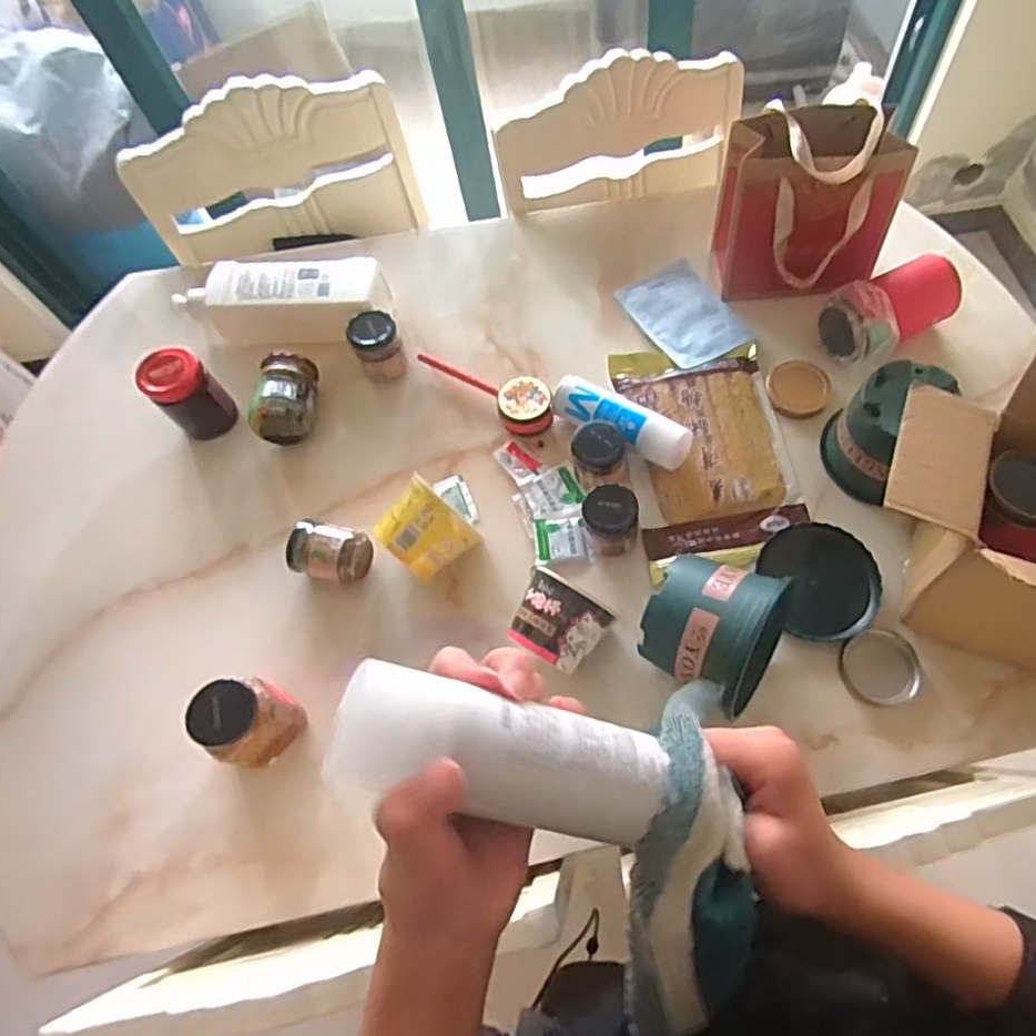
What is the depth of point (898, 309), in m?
0.81
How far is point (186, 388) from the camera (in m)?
0.78
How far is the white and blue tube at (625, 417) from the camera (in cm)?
79.6
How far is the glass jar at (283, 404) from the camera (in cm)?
82.5
